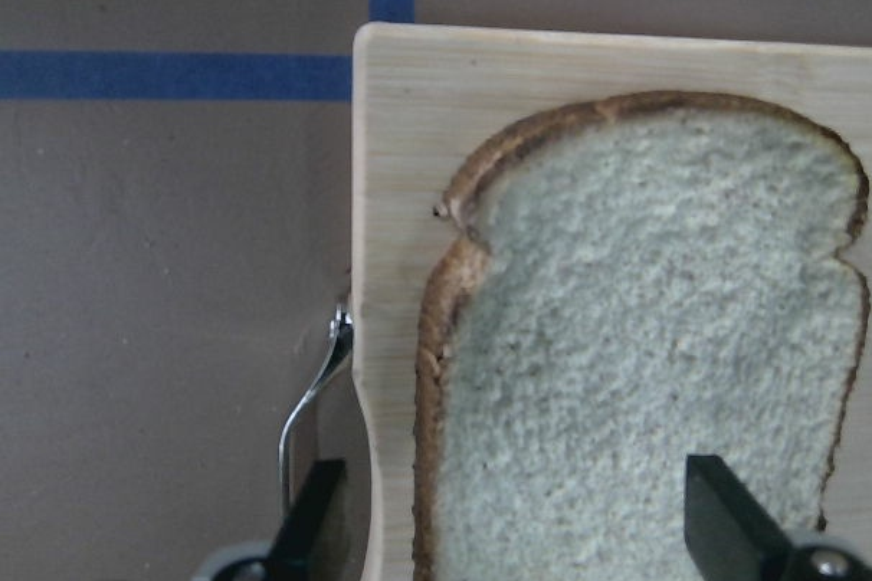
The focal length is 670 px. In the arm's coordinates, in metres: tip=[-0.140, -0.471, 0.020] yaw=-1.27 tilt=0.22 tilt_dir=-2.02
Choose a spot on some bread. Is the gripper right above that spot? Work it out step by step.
Bread: at (643, 301)
Where the gripper would land: (513, 485)
Offset right in the picture ≈ 0.028 m
Offset up in the picture ≈ 0.047 m
Picture right, in the arm's axes = (cos(yaw), sin(yaw)) = (cos(-1.27), sin(-1.27)) = (0.296, -0.955)
Picture up, in the arm's axes = (-sin(yaw), cos(yaw)) = (0.955, 0.296)
Move = offset right × picture right + offset up × picture up = 0.028 × (0.296, -0.955) + 0.047 × (0.955, 0.296) = (0.053, -0.013) m
Target = tip + move = (-0.140, -0.471) + (0.053, -0.013) = (-0.087, -0.484) m
Length of the move = √(0.053² + (-0.013)²) = 0.055 m
Lined up (within 0.02 m)? 0.055 ≥ 0.02, so no
